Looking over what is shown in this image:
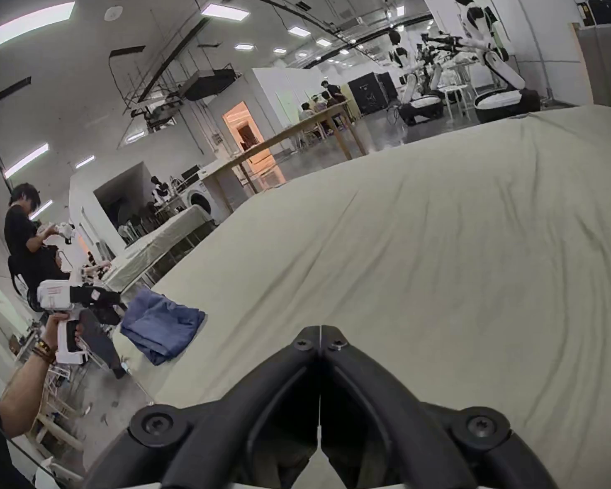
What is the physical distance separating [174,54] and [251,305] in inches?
236.33

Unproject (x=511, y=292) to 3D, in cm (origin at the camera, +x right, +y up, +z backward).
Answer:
(24.4, -6.3, -20.7)

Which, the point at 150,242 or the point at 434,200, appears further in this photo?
the point at 150,242

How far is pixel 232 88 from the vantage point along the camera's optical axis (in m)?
6.280

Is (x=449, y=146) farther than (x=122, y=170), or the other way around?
(x=122, y=170)

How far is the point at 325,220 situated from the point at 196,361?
46.5cm

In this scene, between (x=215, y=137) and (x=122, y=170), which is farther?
(x=215, y=137)

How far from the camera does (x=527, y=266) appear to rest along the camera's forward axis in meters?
0.215

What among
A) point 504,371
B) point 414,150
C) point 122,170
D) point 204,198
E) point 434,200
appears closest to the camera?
point 504,371

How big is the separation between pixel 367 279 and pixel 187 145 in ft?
28.062

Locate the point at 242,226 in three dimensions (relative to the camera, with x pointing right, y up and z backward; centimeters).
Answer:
(-27.7, 7.8, -101.4)

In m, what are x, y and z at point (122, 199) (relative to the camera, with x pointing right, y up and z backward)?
(-6.254, 1.397, -6.405)

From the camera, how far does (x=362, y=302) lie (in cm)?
33.0

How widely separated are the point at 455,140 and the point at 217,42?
9145 mm

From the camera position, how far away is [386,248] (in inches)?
15.92

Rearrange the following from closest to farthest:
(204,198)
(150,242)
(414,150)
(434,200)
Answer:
(434,200)
(414,150)
(150,242)
(204,198)

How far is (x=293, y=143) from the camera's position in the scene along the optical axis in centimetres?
683.2

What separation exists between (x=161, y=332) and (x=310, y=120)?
1.789 m

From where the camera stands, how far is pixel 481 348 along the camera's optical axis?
0.605 ft

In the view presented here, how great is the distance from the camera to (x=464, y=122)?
7.266 feet

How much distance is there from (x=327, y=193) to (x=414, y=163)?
32.1 centimetres

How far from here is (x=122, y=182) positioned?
587.8 centimetres

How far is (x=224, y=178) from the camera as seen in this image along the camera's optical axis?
275.2 cm
